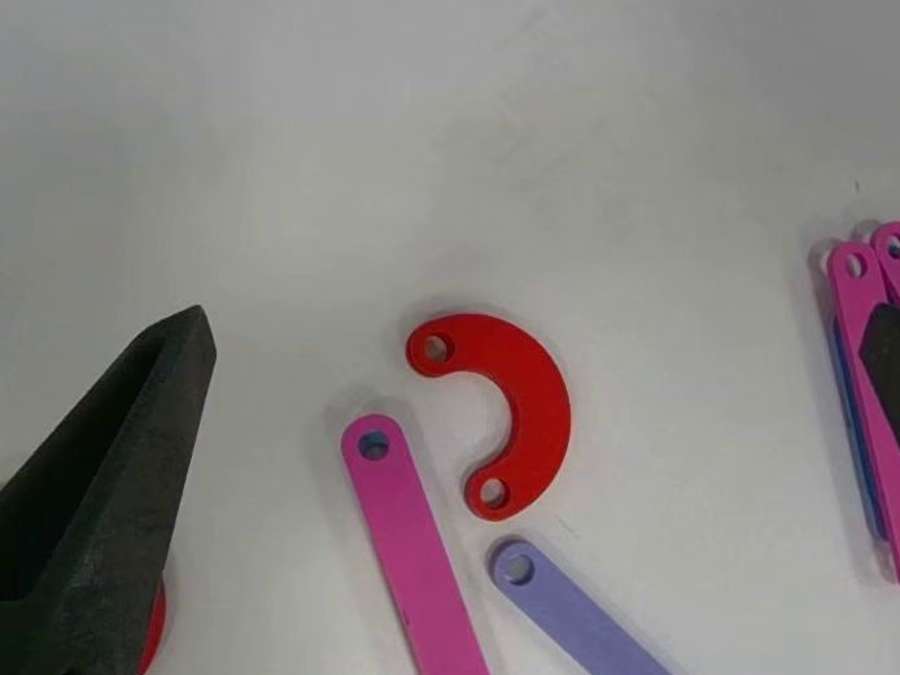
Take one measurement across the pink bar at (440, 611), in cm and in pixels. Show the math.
True size: about 2.0 cm
Opposite edges: (404, 625), (463, 604)
Size in pixels = sqrt((463 - 404)^2 + (625 - 604)^2) = 63 px
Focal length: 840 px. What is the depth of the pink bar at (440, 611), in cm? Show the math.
Distance from the camera = focal length * true size / size in pixels = 840 * 2.0 / 63 = 26.7 cm
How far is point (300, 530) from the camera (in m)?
0.261
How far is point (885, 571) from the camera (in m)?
0.306
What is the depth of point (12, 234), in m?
0.250
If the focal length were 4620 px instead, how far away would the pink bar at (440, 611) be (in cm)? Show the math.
Distance from the camera = focal length * true size / size in pixels = 4620 * 2.0 / 63 = 146.7 cm
